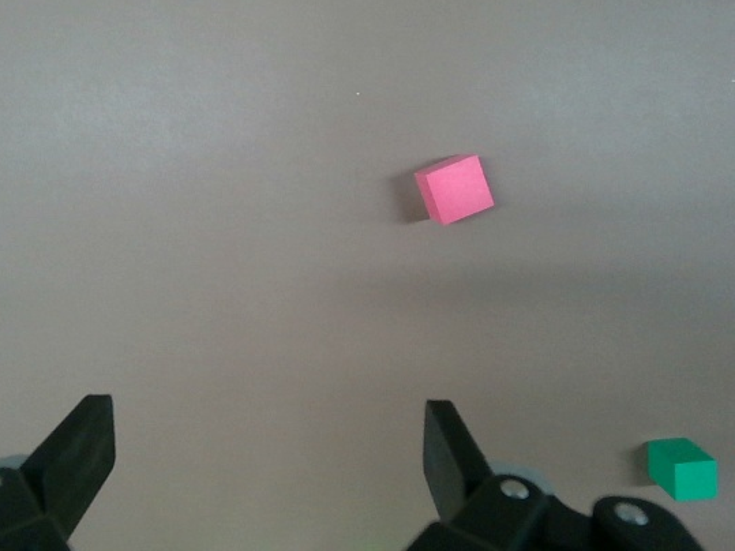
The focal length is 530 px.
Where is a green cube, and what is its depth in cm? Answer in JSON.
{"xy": [681, 468], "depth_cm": 63.2}
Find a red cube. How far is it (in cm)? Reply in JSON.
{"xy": [454, 190], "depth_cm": 57.0}
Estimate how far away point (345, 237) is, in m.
0.640
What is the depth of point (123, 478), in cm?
69.0
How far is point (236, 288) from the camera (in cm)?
65.1
